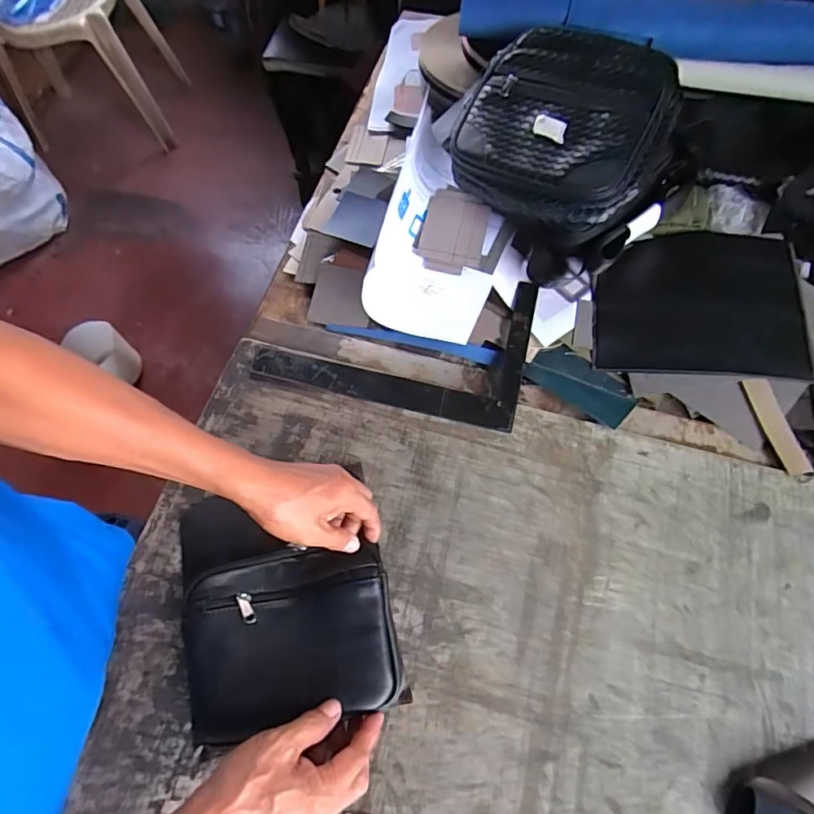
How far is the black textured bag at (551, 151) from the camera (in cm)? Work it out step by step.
Opposite edges: (450, 135), (674, 133)
Physical size ≈ 27.1 cm
Size in pixels = √((674 - 450)² + (135 - 133)²) = 224 px
Focal length ≈ 510 px
Distance = focal length · physical size / size in pixels = 510 · 27.1 / 224 = 61.7 cm
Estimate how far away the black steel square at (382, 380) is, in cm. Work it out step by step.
Opposite edges: (254, 338), (520, 387)
Physical size ≈ 32.4 cm
Size in pixels = √((520 - 254)² + (387 - 338)²) = 270 px
Distance = focal length · physical size / size in pixels = 510 · 32.4 / 270 = 61.2 cm
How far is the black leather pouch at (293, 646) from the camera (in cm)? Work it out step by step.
Opposite edges: (185, 661), (394, 622)
Physical size ≈ 19.1 cm
Size in pixels = √((394 - 185)² + (661 - 622)²) = 213 px
Distance = focal length · physical size / size in pixels = 510 · 19.1 / 213 = 45.7 cm
